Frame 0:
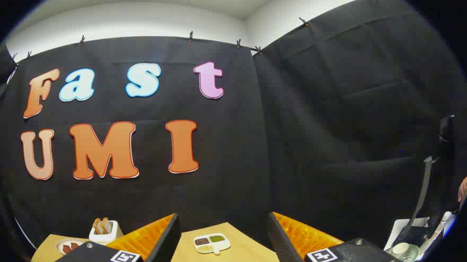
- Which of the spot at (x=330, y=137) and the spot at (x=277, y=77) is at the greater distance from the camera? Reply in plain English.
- Looking at the spot at (x=330, y=137) and the spot at (x=277, y=77), the one further back is the spot at (x=277, y=77).
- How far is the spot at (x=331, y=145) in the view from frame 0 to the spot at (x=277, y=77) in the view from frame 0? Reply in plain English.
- The spot at (x=331, y=145) in the view from frame 0 and the spot at (x=277, y=77) in the view from frame 0 sit about 63.3 centimetres from each other.
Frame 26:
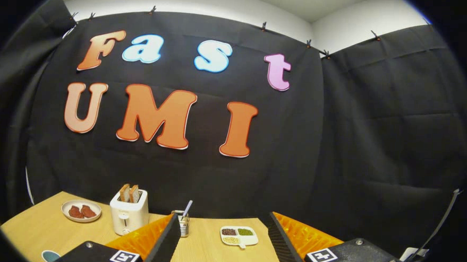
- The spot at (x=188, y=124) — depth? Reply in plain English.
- From the lens, the spot at (x=188, y=124) is about 78.7 centimetres away.
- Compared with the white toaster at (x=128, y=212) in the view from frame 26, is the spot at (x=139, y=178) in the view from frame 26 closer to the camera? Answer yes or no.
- no
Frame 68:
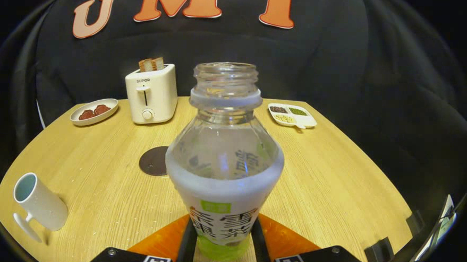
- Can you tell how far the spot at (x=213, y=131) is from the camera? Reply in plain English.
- The z-distance from the camera to the spot at (x=213, y=131) is 7.5 centimetres.
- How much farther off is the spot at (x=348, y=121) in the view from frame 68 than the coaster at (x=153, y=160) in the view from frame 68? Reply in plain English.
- Along the optical axis, the spot at (x=348, y=121) in the view from frame 68 is offset behind the coaster at (x=153, y=160) in the view from frame 68 by 46.1 centimetres.
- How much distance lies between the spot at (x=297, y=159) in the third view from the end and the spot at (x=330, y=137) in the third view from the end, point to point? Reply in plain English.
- In the real scene, the spot at (x=297, y=159) in the third view from the end and the spot at (x=330, y=137) in the third view from the end are separated by 25.1 centimetres, point to point.
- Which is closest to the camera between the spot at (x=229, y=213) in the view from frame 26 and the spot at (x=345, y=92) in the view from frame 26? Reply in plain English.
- Of the spot at (x=229, y=213) in the view from frame 26 and the spot at (x=345, y=92) in the view from frame 26, the shallower in depth is the spot at (x=229, y=213) in the view from frame 26.
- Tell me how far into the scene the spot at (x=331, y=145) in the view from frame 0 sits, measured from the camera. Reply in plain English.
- The spot at (x=331, y=145) in the view from frame 0 sits 77.6 centimetres from the camera.
